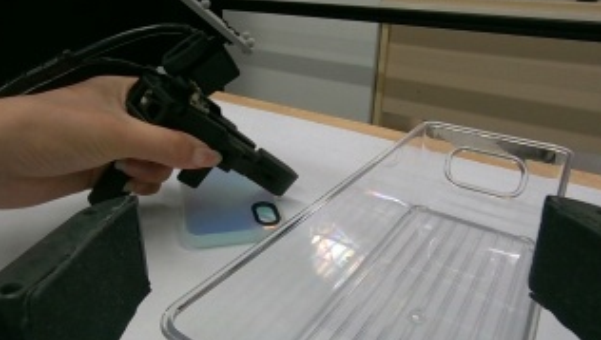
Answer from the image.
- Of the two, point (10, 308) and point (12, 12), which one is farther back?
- Point (12, 12).
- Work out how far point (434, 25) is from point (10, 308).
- Approximately 1.18 m.
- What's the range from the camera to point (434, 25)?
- Approximately 1.10 m.
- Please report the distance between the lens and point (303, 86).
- Approximately 1.77 m.
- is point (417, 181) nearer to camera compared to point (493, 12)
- Yes.
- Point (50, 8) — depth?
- Approximately 1.34 m.
